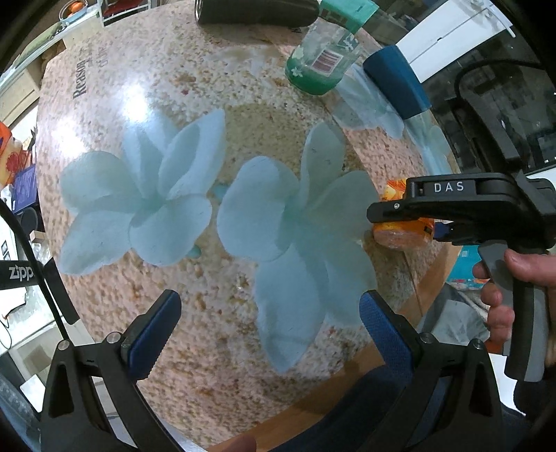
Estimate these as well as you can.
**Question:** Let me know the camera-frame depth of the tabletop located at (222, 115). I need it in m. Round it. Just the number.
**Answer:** 0.18

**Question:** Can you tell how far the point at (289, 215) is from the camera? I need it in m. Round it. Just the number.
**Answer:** 0.19

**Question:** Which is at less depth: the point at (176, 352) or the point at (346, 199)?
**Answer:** point at (176, 352)

